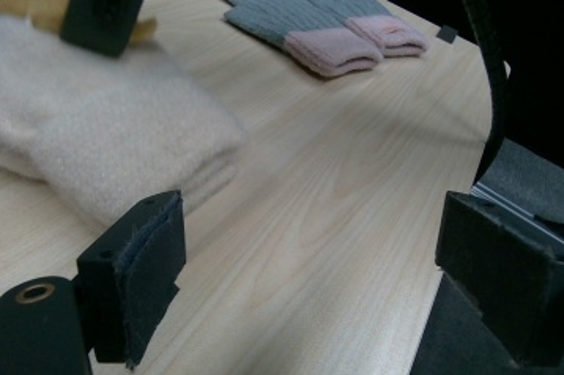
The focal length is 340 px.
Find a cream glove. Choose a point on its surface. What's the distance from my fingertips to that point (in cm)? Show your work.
Where the fingertips would meet: at (311, 211), depth ≈ 11.4 cm
Cream glove: at (82, 126), depth ≈ 13.9 cm
Ahead = object depth − fingertip depth = 13.9 − 11.4 = 2.5 cm
Right of the fingertips ≈ -9.1 cm
Down from the fingertips ≈ -3.3 cm
Total distance = √(ahead² + right² + down²) = √(2.5² + (-9.1)² + (-3.3)²) = 10.0 cm
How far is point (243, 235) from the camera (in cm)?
16.5
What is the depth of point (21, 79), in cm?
14.0
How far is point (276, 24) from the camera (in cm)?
29.4
